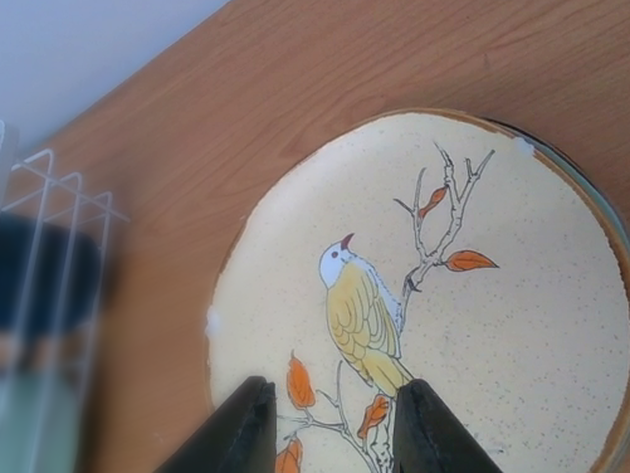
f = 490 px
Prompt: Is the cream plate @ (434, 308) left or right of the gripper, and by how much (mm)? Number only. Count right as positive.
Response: 41

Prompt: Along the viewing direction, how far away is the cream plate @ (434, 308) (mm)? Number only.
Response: 213

